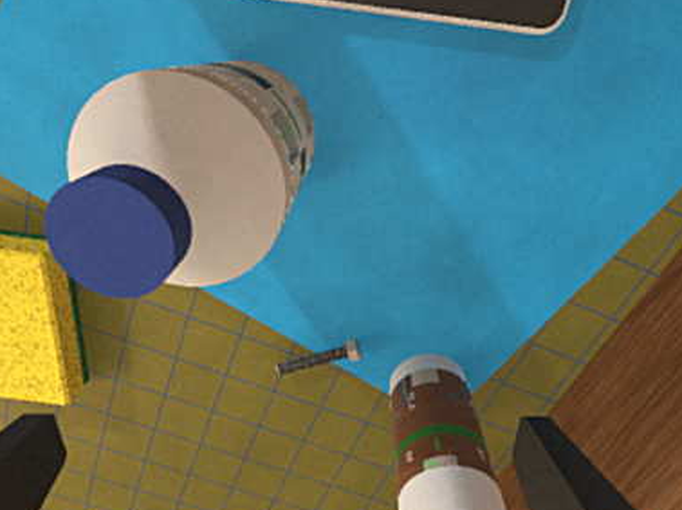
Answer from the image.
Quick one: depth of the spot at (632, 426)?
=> 576 mm
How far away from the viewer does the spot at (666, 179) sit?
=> 249 mm
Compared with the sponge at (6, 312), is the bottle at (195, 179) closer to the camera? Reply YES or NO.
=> YES
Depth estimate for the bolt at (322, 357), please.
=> 290 mm
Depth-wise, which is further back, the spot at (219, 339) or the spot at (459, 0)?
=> the spot at (219, 339)
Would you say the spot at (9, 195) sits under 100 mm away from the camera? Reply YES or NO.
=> NO
